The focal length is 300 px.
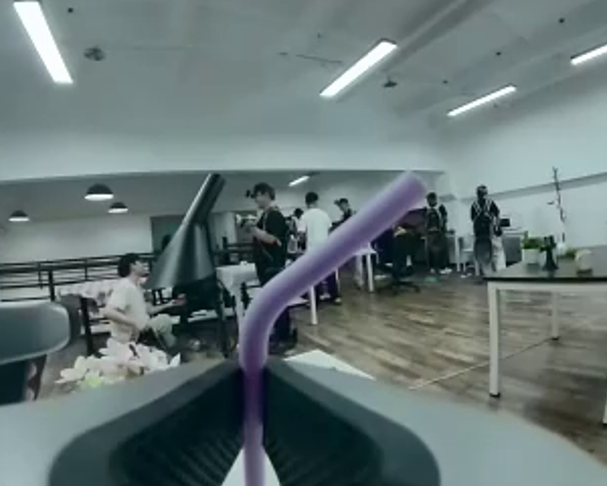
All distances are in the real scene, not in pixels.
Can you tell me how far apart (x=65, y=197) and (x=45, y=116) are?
203.5 cm

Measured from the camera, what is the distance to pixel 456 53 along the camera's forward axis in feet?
12.715

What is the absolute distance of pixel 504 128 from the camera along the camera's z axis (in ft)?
15.424

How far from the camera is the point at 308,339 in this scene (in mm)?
3033

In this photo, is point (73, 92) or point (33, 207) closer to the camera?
point (73, 92)

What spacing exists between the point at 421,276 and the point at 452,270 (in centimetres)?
77.3

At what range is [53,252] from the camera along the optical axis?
4611mm

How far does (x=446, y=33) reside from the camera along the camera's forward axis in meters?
3.238

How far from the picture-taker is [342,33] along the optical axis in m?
3.478

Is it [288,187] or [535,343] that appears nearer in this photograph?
[535,343]

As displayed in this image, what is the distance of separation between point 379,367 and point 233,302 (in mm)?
2325

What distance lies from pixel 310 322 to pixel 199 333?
1.316 m

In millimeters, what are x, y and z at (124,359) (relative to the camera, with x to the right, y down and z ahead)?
(-281, 193, 428)

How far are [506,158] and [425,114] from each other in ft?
6.304

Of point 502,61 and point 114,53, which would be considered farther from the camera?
point 502,61

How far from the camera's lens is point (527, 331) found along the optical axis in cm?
255.8

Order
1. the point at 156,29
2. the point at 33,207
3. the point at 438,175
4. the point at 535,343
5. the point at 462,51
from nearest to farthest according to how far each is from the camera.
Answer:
the point at 535,343, the point at 156,29, the point at 462,51, the point at 33,207, the point at 438,175

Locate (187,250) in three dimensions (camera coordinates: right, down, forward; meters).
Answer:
(-0.235, 0.017, 0.591)

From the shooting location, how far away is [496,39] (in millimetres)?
3455

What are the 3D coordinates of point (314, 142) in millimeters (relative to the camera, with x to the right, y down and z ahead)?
(212, -1717, 5090)

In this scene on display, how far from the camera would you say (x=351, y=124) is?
5386 mm

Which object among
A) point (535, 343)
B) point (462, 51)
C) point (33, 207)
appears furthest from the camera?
point (33, 207)

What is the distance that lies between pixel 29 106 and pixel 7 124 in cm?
40.9
